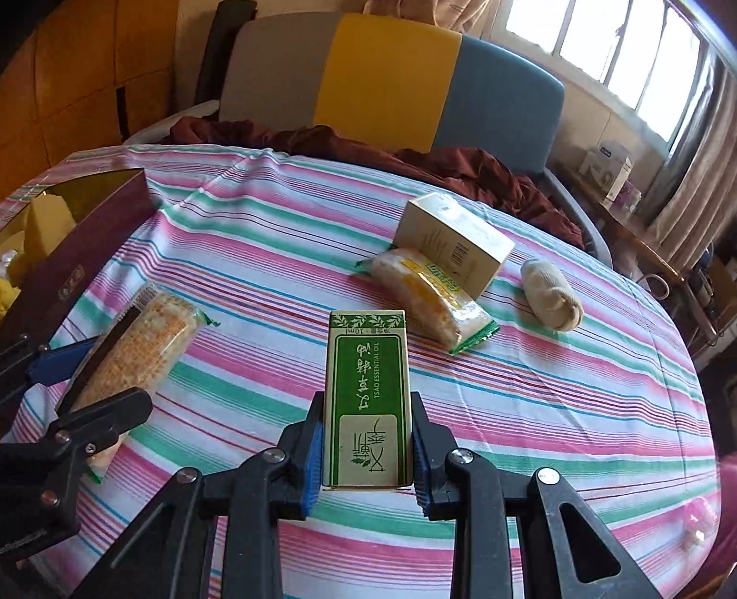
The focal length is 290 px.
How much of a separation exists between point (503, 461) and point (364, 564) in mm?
107

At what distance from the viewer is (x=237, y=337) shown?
17.3cm

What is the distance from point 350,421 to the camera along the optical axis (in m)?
0.095

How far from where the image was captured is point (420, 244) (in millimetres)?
256

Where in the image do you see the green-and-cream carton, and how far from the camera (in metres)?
(367,404), 0.098 metres

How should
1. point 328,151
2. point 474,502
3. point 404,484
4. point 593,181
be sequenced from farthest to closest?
1. point 593,181
2. point 328,151
3. point 404,484
4. point 474,502

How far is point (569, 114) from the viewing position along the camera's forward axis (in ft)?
2.721

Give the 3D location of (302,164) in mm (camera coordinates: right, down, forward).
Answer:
(-89, -186, 366)

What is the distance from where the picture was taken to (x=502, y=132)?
730 mm

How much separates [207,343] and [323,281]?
0.098 metres

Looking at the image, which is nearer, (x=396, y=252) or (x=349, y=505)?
(x=349, y=505)

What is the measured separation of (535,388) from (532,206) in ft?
1.690

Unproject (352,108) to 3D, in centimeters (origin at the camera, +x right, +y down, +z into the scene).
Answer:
(-4.6, -59.0, 76.0)

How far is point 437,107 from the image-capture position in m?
0.724

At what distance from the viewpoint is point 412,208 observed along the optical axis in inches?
9.65

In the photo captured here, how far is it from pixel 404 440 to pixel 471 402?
0.350 feet

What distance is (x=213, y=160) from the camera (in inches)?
13.81

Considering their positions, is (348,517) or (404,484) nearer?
(404,484)
